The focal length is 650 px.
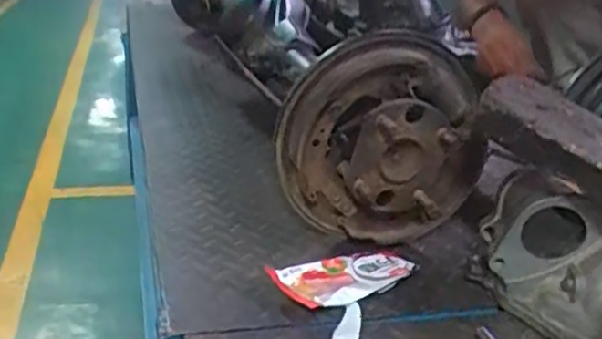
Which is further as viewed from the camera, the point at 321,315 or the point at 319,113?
the point at 319,113

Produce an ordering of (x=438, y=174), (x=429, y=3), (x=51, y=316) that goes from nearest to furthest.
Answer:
(x=438, y=174), (x=429, y=3), (x=51, y=316)

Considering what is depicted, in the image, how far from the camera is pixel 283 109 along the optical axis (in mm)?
768

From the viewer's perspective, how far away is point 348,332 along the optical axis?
0.651 m

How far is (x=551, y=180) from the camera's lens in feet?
2.106

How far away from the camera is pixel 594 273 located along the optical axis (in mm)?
645

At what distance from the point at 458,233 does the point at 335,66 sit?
31.2cm

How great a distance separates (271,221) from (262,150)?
234 mm

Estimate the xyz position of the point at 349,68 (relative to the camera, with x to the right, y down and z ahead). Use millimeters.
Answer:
(57, -117, 752)

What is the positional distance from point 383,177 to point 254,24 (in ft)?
2.433

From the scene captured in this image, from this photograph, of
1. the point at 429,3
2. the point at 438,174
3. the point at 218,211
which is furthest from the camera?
the point at 429,3

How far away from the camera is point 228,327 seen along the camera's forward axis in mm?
653

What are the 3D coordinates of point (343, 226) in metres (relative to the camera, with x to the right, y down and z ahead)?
(0.054, 0.072, 0.816)

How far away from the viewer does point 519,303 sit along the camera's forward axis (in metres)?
0.694

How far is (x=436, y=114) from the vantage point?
74.9 centimetres

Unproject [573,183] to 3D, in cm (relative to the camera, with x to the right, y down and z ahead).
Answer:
(26.7, 1.4, 63.4)

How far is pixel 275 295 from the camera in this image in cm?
71.5

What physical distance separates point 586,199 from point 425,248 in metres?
0.247

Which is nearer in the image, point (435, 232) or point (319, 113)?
point (319, 113)

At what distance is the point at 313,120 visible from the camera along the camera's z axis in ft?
2.489

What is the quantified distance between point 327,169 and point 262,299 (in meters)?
0.176

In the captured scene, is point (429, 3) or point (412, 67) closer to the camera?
point (412, 67)

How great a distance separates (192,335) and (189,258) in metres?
0.175
